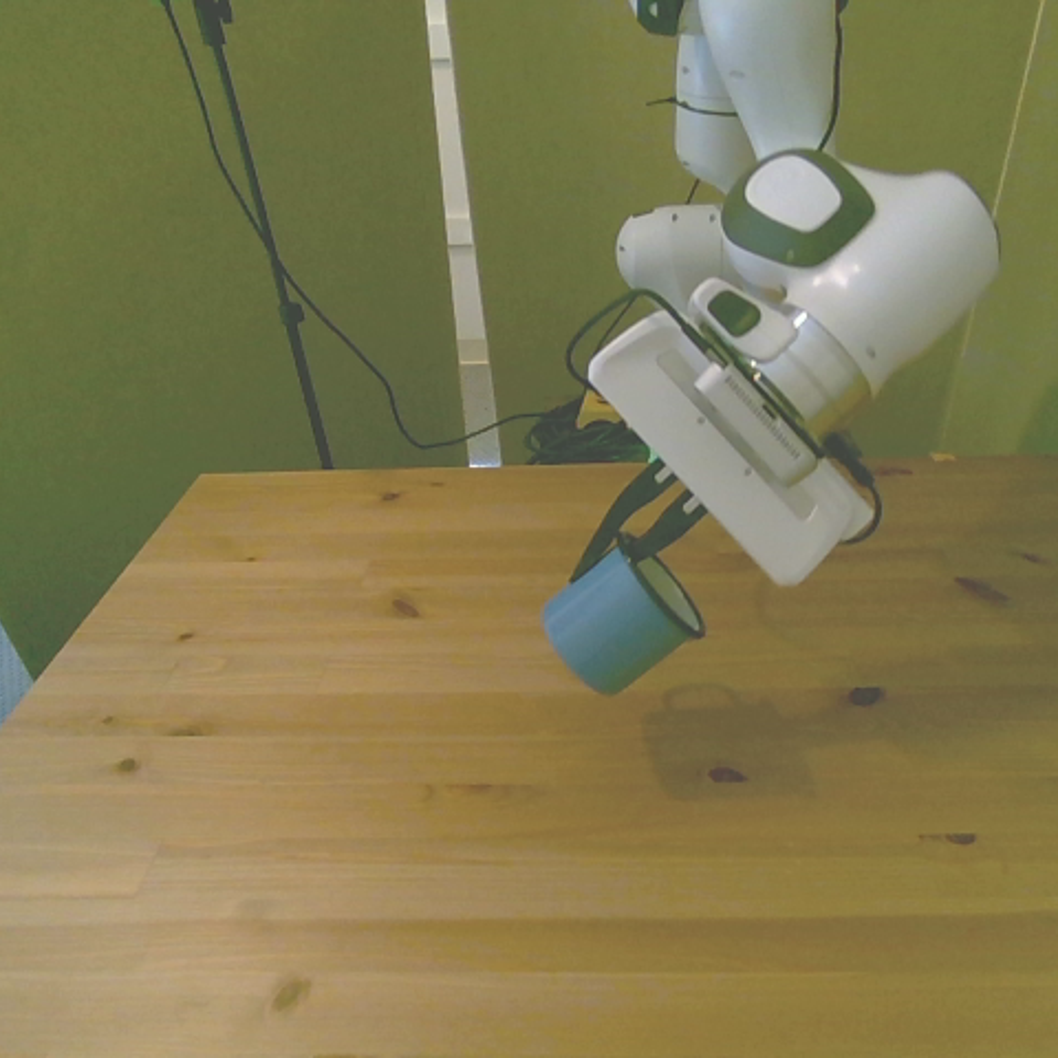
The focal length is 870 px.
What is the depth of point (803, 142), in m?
0.707
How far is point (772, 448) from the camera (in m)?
0.562
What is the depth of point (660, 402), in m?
0.562
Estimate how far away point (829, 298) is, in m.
0.534
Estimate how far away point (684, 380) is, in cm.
56.3
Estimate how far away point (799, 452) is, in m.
0.558
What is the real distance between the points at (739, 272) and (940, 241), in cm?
13.5
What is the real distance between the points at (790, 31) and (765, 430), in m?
0.332
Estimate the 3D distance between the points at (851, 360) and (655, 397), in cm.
12.3
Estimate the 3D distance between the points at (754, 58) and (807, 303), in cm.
26.4
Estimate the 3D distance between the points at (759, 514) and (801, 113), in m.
0.357
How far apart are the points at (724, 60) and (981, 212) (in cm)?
28.0
